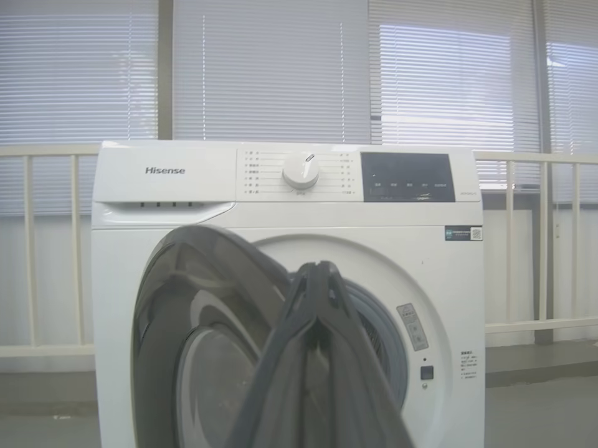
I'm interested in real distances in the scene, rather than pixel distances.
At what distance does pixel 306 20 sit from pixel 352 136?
0.509 m

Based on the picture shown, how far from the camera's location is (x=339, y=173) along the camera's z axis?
470mm

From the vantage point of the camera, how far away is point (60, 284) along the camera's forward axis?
1171mm

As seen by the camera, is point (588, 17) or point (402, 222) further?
point (588, 17)

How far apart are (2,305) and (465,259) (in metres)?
1.524

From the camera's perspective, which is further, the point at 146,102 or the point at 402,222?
the point at 146,102

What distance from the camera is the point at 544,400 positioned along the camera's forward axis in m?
1.072

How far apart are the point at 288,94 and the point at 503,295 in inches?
50.89

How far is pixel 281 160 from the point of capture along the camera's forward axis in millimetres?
463

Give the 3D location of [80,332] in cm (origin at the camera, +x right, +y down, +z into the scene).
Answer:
(-76.4, 38.2, 114.0)

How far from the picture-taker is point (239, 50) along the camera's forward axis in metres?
1.231

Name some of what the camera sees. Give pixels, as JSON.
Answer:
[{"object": "door", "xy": [194, 336]}]

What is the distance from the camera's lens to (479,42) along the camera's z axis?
124.8cm

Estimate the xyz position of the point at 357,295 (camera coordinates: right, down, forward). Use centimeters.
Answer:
(8.7, 10.5, 45.3)

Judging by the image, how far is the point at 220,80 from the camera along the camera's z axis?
1.234 m

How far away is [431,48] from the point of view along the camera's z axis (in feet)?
4.081

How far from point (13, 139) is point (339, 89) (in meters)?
1.265
